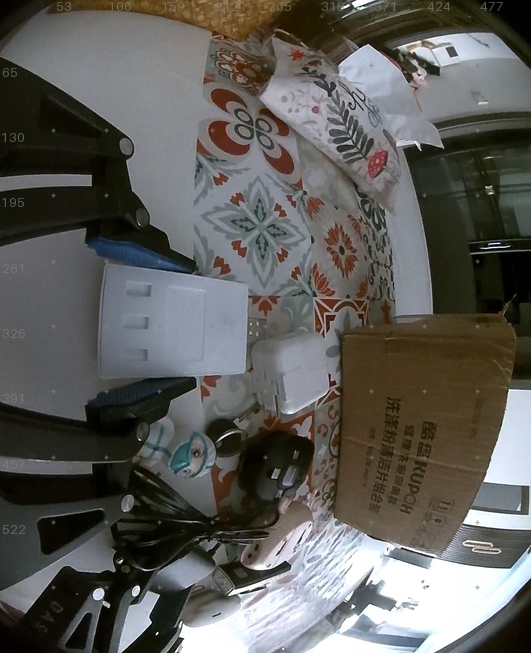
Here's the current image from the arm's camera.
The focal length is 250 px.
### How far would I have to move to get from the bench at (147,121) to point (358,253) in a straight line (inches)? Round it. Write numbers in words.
nine inches

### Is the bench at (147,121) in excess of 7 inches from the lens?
no

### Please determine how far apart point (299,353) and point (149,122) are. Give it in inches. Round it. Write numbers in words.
seven inches

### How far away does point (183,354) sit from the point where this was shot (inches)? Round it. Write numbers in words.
four inches

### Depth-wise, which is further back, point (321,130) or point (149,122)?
point (321,130)

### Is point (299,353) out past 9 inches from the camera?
no

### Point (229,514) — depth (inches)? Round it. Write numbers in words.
six inches

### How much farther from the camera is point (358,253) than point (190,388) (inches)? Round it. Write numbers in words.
five inches

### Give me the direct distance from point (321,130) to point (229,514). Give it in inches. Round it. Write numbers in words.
thirteen inches

